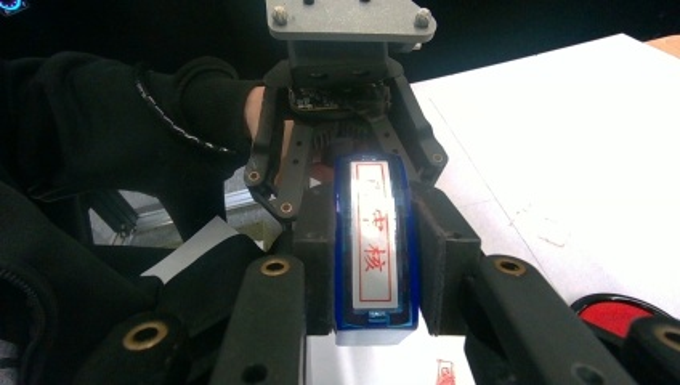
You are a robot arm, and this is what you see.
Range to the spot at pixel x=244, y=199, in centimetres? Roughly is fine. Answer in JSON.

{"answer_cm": 147}

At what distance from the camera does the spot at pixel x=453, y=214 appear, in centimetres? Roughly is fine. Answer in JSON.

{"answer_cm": 9}

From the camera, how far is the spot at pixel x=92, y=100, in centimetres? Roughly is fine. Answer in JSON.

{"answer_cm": 32}

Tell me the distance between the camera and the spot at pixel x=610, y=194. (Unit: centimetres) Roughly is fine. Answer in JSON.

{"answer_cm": 30}

